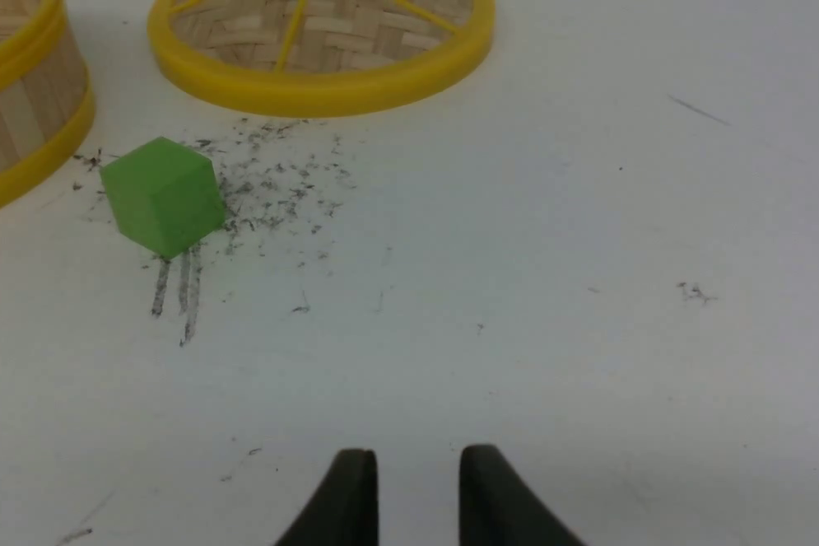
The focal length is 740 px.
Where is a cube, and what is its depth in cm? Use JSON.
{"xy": [160, 182], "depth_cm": 30.6}
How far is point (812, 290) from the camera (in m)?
0.30
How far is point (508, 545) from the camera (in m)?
0.09
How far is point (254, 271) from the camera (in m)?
0.32
